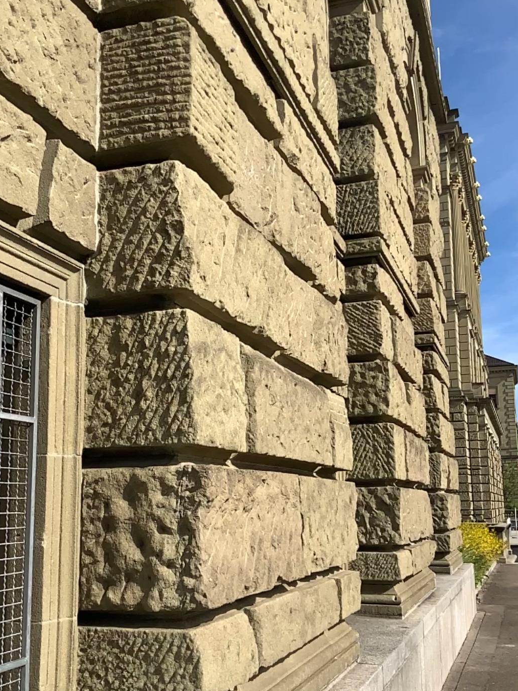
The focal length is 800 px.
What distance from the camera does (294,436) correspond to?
3566 mm

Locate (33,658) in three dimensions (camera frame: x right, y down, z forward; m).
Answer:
(-0.68, 0.94, 2.38)

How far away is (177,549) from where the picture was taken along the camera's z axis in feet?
7.98

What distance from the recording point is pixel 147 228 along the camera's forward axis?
2658 mm

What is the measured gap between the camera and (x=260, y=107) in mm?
3684

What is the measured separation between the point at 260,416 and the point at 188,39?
140 centimetres

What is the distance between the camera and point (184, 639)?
7.81 ft

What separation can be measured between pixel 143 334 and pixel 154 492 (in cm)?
51

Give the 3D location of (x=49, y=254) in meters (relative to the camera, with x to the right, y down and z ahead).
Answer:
(-0.66, -0.29, 2.54)

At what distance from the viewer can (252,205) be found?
11.4ft

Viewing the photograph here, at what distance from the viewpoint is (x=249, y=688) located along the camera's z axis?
2751mm

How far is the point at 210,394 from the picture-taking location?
271 centimetres

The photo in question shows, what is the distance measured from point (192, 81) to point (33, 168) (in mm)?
706

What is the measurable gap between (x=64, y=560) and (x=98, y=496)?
22 centimetres

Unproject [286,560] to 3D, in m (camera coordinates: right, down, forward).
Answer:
(0.11, 0.88, 3.27)

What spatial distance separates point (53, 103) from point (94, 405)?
95cm

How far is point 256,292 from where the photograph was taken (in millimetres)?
3318
